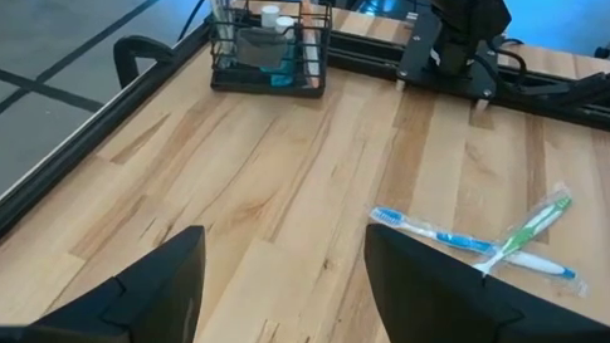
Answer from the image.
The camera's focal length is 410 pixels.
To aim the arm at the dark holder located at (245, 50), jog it 2cm left and 2cm up.
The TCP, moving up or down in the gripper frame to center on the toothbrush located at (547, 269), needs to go 16cm down.
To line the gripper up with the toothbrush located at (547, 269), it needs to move 26cm right.
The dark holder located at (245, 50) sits 50cm from the camera.
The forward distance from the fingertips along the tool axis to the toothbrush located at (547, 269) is 22cm.
